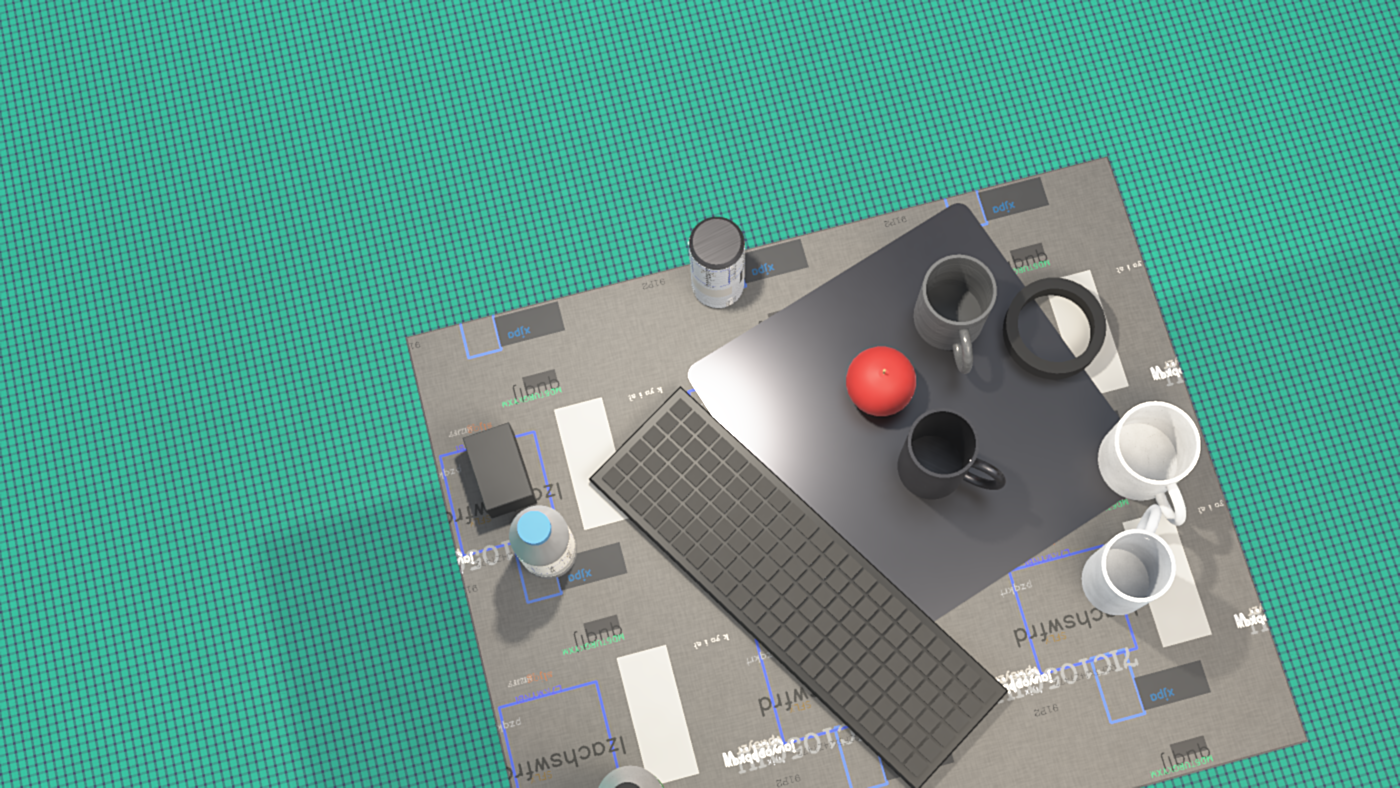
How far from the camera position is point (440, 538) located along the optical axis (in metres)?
2.703

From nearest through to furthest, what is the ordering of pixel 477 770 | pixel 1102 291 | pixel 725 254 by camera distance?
pixel 725 254 < pixel 1102 291 < pixel 477 770

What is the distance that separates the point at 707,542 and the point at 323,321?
1226 mm

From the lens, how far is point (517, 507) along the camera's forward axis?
1.763 meters

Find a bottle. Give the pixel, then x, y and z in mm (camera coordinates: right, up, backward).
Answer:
[543,542], at (-142, -135, -1637)

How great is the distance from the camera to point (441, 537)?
270.4 centimetres

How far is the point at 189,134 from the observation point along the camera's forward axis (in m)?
2.869

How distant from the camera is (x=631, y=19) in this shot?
290.3 centimetres

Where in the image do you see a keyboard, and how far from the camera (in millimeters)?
(799, 588), 1734 millimeters

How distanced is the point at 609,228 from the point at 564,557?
3.925 ft

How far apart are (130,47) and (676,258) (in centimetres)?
95.4

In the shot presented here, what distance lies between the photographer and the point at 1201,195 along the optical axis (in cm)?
281.3

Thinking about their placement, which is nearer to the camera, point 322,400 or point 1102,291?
point 1102,291

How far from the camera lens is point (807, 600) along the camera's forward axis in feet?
5.689

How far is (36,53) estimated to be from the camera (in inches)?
114.48

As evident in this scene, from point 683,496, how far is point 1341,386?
4.579 feet

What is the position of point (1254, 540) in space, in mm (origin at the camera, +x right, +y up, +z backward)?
(825, -218, -2681)

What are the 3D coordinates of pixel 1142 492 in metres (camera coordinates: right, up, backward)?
(0.425, -0.095, -1.729)

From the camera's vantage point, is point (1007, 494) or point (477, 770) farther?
point (477, 770)
